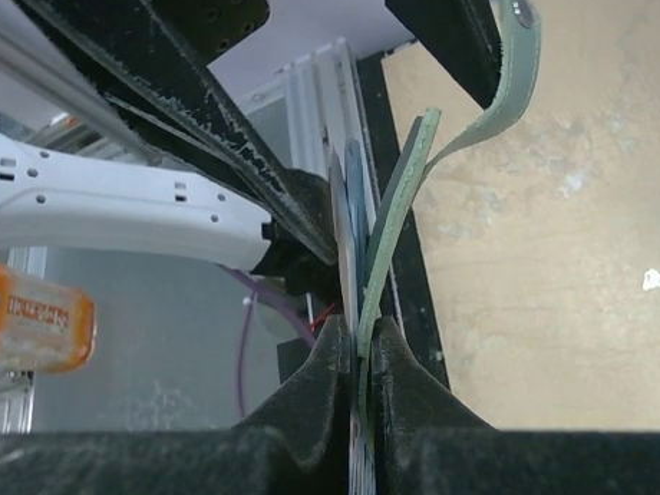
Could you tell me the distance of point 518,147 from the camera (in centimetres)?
52.1

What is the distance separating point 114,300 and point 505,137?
0.51 m

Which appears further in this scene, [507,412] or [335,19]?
[335,19]

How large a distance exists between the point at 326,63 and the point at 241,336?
0.34 meters

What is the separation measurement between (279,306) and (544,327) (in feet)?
0.87

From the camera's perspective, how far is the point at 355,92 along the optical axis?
64.8cm

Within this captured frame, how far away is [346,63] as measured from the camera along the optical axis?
668 millimetres

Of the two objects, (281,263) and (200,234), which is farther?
(281,263)

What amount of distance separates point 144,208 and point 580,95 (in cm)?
39.2

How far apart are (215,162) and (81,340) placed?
59.4cm

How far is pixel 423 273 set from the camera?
0.53 metres

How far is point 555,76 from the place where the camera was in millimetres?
527

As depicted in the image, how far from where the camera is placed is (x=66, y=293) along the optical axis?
69.6 centimetres

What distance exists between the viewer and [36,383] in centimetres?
74.5

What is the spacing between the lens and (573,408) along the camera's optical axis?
419 mm

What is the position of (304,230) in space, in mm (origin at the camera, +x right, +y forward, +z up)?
(-7, 160, 5)

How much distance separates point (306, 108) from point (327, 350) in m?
0.59

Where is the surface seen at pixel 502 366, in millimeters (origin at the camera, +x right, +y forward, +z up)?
(144, 458, -99)

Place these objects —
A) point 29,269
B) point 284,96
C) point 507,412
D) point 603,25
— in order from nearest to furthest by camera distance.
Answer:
point 507,412 → point 603,25 → point 284,96 → point 29,269

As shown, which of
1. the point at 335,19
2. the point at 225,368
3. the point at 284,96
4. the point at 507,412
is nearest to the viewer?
the point at 507,412

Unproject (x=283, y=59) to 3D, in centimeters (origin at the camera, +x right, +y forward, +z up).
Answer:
(-5.6, 69.9, 22.9)

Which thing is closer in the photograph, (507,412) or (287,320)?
(507,412)

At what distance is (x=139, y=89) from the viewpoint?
0.433 feet
